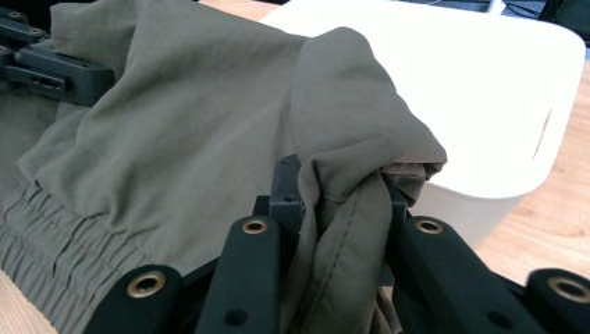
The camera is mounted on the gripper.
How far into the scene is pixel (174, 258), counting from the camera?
About 13.6 cm

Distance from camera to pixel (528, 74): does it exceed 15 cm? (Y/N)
Y

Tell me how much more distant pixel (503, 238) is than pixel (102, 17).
About 7.5 cm

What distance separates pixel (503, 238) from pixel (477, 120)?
About 13.6 cm

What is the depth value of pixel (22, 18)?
About 17.8 cm

